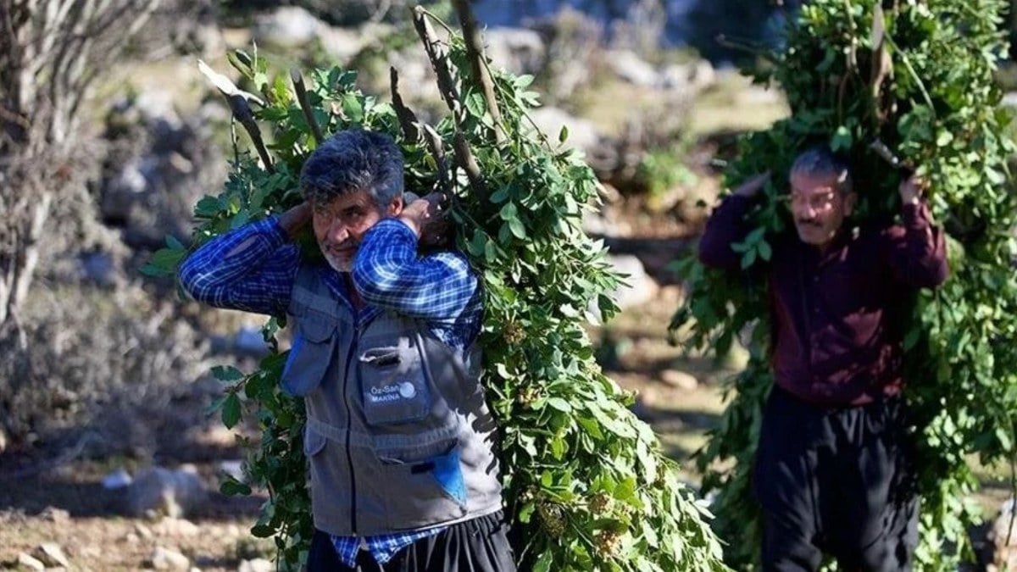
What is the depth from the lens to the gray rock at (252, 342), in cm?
1704.7
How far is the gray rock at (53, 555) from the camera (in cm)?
1095.3
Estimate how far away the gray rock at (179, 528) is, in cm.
1217.2
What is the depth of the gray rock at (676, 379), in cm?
1775.0
